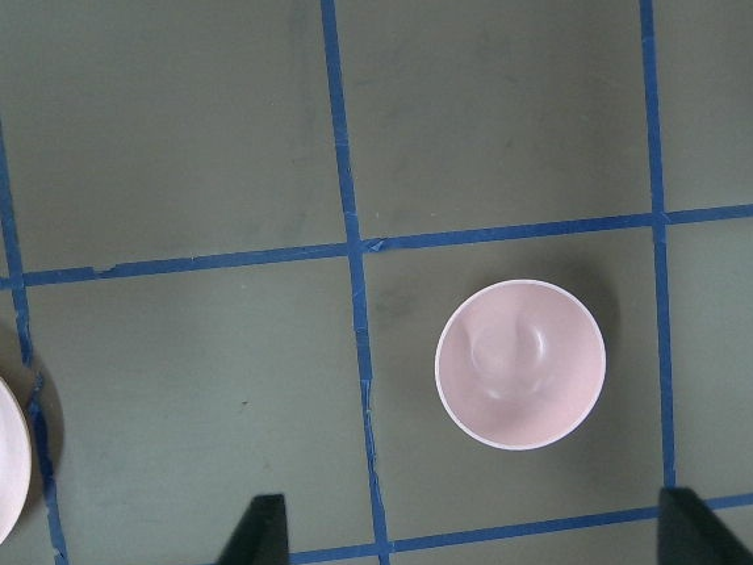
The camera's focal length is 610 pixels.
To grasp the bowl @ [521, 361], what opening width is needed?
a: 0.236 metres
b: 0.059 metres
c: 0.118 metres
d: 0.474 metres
c: 0.118 metres

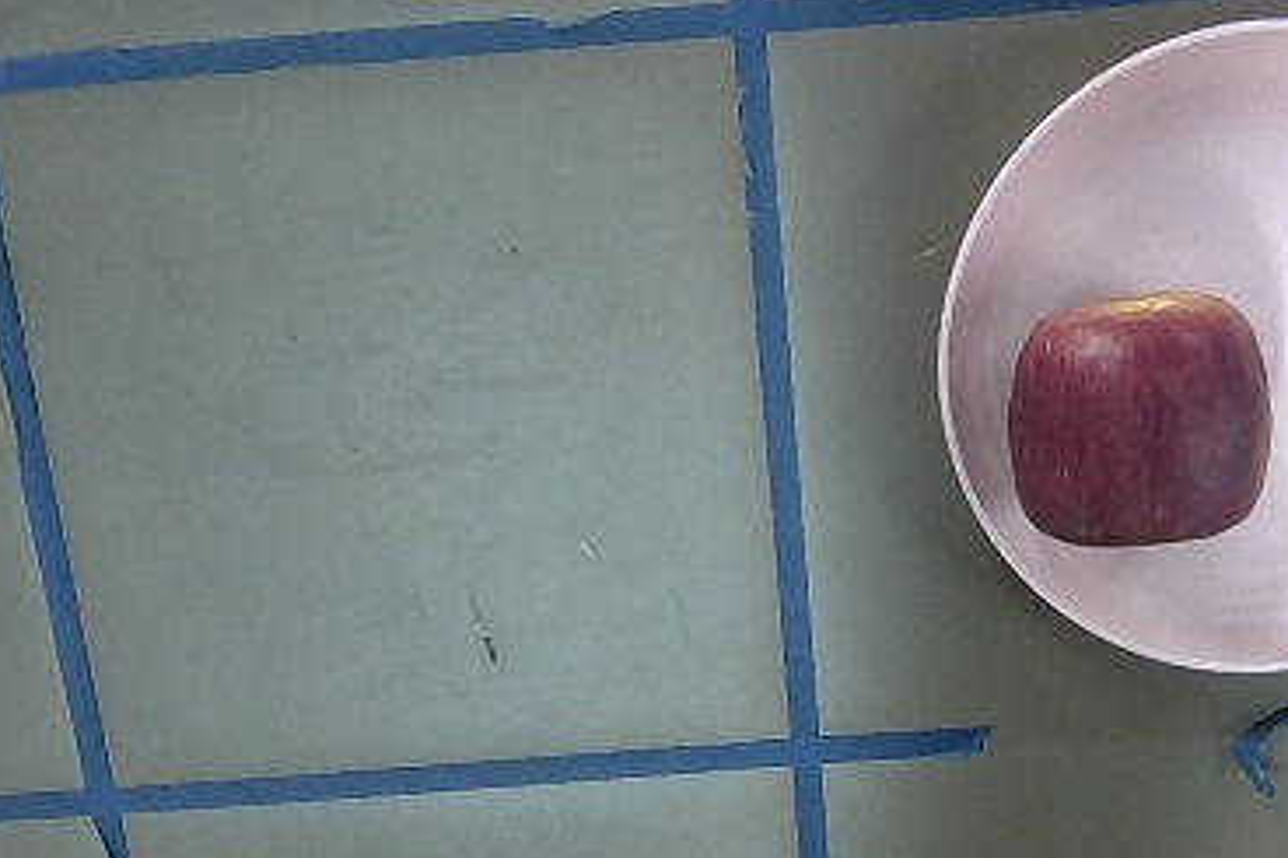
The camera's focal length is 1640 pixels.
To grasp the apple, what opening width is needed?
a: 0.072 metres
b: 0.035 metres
a: 0.072 metres

